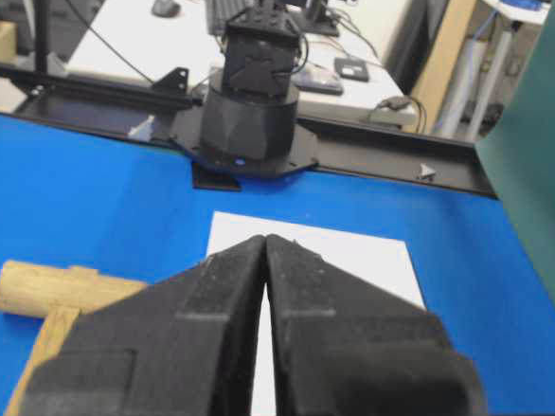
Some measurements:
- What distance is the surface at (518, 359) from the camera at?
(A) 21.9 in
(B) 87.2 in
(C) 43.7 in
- A
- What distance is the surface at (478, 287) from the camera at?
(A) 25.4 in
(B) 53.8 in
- A
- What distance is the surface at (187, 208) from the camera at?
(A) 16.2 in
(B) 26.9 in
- B
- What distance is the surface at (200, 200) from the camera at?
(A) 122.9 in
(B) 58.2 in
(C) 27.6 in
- C
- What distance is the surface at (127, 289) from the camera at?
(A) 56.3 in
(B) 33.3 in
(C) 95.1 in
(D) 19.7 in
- D
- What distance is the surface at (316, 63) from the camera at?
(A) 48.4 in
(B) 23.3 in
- A
